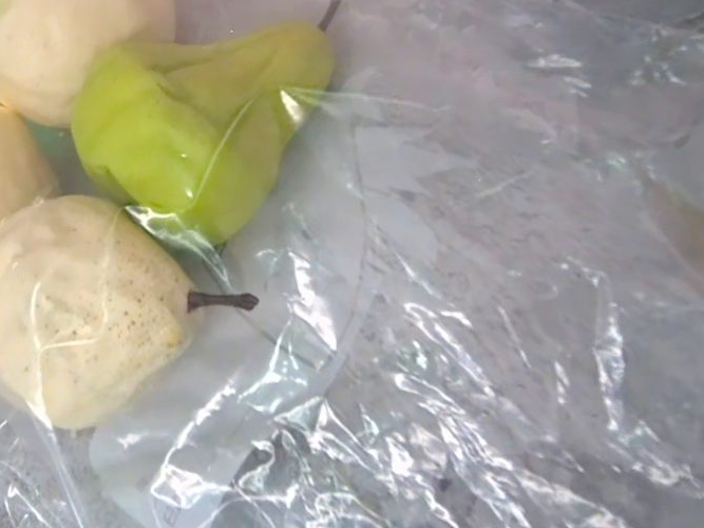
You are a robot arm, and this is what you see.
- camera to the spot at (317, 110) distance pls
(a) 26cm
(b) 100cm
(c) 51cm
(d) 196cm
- a
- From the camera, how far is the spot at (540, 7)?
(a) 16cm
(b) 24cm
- b
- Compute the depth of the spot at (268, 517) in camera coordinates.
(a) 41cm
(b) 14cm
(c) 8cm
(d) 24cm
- d
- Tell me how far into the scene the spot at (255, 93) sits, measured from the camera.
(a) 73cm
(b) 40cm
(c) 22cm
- c
